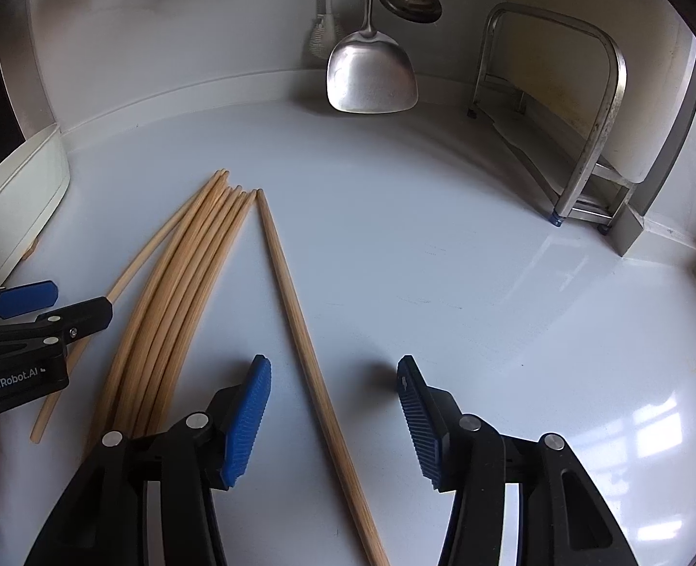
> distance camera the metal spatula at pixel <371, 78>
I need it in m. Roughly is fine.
around 0.25 m
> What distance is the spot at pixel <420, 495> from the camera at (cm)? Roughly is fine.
around 9 cm
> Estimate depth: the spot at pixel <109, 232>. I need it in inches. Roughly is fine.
around 7 in
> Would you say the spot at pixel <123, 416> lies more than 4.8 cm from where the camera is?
yes
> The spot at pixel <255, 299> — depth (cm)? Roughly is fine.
around 15 cm
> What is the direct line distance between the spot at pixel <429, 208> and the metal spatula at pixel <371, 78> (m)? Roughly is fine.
around 0.17 m
